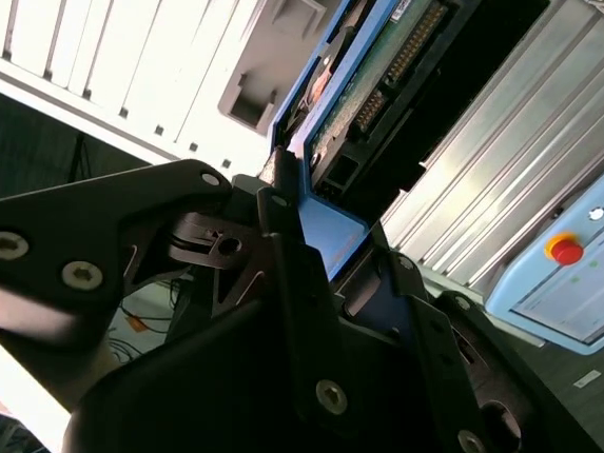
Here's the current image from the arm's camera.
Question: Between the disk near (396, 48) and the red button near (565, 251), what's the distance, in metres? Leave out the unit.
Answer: 0.439

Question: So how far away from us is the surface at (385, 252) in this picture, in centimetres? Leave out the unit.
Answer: 13.7

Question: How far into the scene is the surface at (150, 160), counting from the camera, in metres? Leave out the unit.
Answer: 0.460

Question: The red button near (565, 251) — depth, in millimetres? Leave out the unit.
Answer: 464

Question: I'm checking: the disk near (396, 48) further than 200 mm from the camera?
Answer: no

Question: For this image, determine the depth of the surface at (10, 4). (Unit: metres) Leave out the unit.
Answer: 0.376

